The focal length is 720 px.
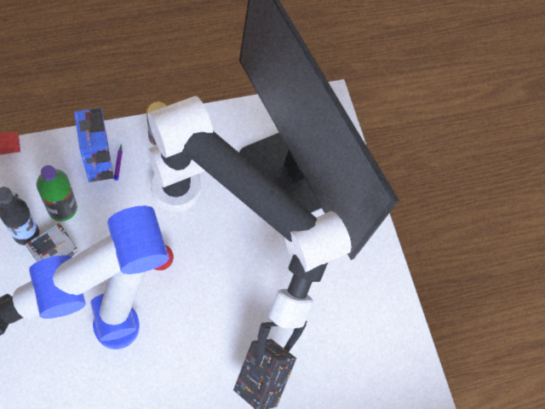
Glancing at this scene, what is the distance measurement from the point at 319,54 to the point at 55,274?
1781mm

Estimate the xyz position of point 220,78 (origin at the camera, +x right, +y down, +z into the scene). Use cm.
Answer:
(-19.1, -45.7, 259.7)

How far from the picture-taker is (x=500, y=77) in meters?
2.752

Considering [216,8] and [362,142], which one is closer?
[362,142]

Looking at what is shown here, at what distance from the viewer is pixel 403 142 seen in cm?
259.4

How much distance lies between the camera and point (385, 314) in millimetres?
1638

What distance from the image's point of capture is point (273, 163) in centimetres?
173.3

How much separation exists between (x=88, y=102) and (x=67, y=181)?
1.056 meters

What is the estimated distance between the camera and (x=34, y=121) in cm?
244.2

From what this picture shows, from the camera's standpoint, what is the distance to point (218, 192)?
169.7 cm

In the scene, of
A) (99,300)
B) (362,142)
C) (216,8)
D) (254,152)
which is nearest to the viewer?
(362,142)

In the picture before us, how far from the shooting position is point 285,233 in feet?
4.459

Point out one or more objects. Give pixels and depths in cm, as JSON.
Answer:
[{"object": "monitor", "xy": [309, 129], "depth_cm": 146.3}, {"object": "block", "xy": [1, 144], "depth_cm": 164.0}]

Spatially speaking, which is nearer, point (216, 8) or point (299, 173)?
point (299, 173)

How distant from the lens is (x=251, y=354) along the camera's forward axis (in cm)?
143.0

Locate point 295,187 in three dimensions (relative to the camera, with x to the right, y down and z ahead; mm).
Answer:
(54, -40, 1716)

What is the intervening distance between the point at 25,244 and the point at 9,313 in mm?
421

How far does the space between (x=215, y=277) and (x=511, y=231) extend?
1316 mm
